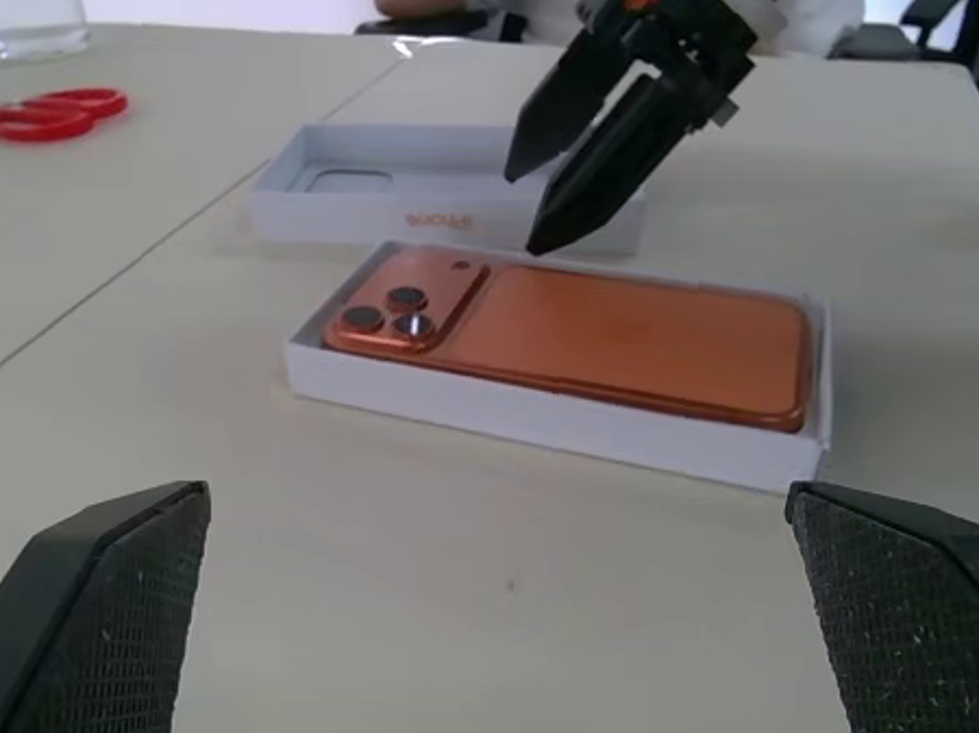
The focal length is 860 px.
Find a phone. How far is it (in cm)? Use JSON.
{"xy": [703, 353], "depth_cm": 27.4}
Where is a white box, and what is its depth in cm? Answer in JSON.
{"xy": [751, 457], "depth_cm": 25.0}
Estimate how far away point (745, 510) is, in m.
0.244
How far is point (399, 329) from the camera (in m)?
0.289
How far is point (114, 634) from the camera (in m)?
0.074
